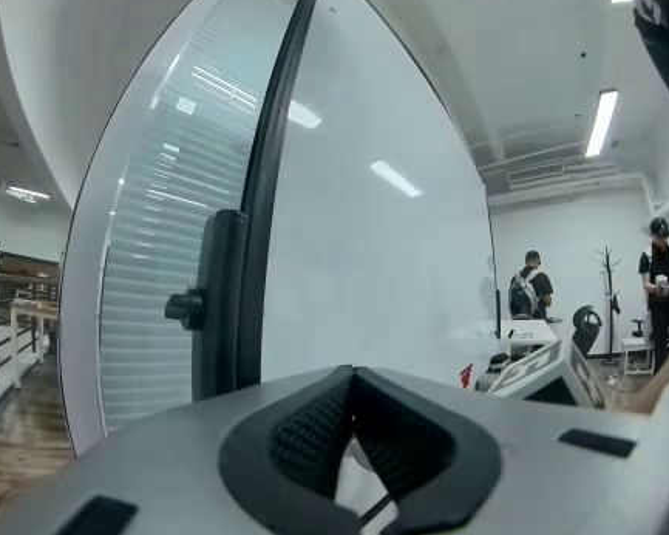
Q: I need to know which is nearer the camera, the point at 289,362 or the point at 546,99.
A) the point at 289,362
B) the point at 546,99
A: A
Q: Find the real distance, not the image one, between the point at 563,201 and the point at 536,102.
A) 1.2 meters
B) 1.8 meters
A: B
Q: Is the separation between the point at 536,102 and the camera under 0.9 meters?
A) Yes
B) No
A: B
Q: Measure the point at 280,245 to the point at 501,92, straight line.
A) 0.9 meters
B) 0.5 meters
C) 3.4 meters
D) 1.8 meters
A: C
